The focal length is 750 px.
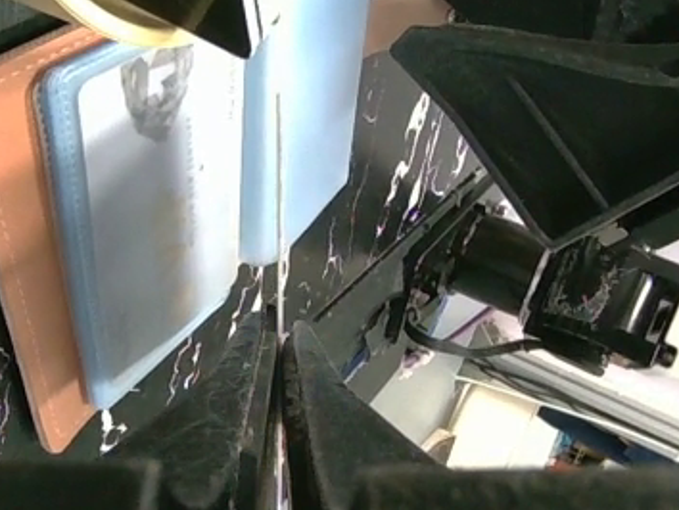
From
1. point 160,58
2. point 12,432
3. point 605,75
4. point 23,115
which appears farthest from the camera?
point 605,75

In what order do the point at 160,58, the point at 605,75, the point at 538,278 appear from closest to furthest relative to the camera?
the point at 160,58
the point at 605,75
the point at 538,278

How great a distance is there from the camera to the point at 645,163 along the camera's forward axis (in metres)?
0.215

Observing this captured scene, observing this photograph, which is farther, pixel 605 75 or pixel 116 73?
pixel 605 75

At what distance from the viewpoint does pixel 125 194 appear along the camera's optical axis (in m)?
0.162

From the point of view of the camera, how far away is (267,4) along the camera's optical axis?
9.4 cm

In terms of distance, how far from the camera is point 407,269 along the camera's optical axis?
1.513ft

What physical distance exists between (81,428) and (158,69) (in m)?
0.104

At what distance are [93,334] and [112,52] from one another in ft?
0.219

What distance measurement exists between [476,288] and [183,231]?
1.209 feet

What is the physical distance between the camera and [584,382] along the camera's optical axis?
0.840 meters

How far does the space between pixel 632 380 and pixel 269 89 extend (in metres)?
0.722

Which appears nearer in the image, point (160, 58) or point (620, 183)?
point (160, 58)

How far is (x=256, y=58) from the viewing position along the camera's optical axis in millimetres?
190

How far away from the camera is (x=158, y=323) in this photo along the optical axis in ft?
0.644

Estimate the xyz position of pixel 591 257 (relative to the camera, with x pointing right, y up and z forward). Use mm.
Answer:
(160, -1, 492)

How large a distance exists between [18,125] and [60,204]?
0.066 feet

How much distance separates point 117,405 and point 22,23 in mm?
120

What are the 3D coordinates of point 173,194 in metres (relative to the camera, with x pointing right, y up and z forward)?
(-0.040, 0.015, 0.179)

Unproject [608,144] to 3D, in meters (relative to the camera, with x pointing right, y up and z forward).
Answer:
(0.076, 0.031, 0.217)

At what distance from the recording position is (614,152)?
0.218 m

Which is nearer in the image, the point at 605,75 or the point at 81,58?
the point at 81,58

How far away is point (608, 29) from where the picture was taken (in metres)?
0.255
